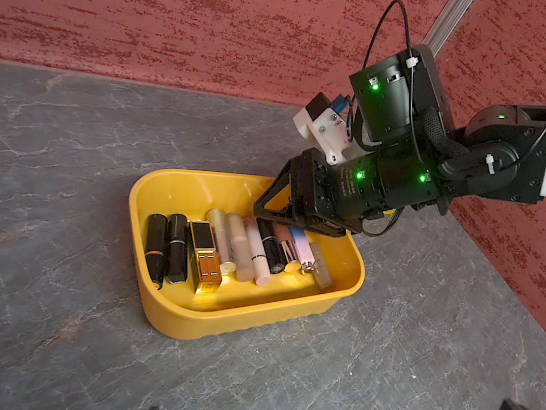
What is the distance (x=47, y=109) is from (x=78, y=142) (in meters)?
0.058

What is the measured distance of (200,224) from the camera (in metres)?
0.411

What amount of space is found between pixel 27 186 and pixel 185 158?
175 millimetres

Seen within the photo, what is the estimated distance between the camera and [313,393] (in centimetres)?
35.3

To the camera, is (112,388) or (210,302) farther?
(210,302)

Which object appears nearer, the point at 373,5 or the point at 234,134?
the point at 234,134

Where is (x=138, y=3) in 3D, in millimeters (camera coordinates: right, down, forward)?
(-179, -259, 540)

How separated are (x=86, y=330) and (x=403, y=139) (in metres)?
0.311

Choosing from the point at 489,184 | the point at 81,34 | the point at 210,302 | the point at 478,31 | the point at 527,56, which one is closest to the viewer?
the point at 489,184

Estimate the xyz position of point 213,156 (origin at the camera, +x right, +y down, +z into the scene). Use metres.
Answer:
(-0.081, -0.064, 0.538)

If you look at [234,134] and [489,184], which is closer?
[489,184]

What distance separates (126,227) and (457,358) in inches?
18.20

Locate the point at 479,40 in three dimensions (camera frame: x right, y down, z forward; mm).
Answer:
(464, -345, 741)

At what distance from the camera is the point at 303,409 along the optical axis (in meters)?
0.338

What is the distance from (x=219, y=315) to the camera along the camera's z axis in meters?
0.297

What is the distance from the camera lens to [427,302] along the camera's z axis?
513 millimetres

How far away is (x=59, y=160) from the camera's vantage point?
0.431 meters

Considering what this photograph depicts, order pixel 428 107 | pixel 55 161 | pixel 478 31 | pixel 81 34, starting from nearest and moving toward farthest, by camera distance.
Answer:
pixel 428 107 < pixel 55 161 < pixel 81 34 < pixel 478 31

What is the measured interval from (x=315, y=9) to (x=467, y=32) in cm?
38.3

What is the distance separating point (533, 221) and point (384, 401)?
0.538 meters

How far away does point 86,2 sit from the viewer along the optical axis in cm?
51.7

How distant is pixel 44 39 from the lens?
1.740 feet

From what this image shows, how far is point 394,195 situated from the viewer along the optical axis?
31.0 centimetres
